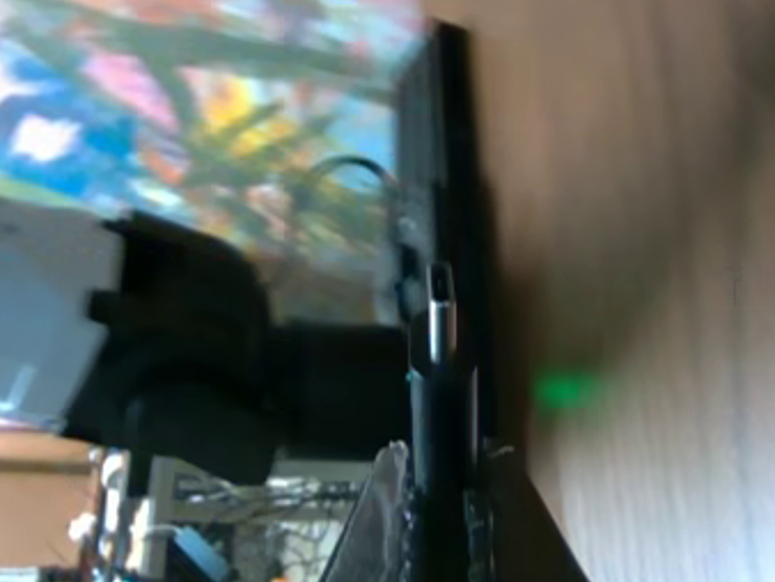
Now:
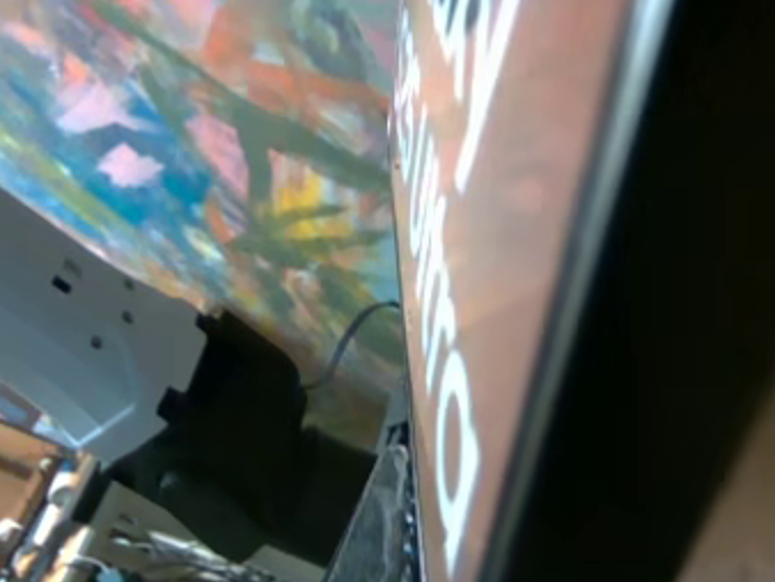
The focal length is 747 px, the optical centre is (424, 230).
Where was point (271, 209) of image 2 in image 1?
[208, 131]
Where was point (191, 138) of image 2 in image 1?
[95, 83]
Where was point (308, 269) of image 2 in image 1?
[269, 180]
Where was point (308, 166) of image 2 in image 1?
[226, 71]
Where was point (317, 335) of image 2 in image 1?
[303, 244]
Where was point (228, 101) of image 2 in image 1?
[115, 29]
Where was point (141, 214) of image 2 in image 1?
[79, 183]
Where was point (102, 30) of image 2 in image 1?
out of view
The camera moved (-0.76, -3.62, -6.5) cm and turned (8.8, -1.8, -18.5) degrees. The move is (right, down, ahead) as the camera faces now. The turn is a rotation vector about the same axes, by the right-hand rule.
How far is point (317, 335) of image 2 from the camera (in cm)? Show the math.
Same point in image 1: (303, 244)
Lens distortion: small
Without the rotation = (303, 244) rotated by (-8.8, 1.8, 18.5) degrees = (309, 322)
Disparity in y = 322 - 335 = -13 px
Pixels from centre = 322 - 230 = 92 px
Depth = (focal length * move down - pixels from centre * move ahead) / disparity = (747 * (-3.62) - 92 * (-6.5)) / (-13) = (-2704.14 - (-598)) / (-13) = -2106.14 / (-13) = 162.0 cm
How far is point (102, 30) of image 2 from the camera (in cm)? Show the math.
Same point in image 1: out of view, so can't triangulate
Depth ~ 102.5 cm
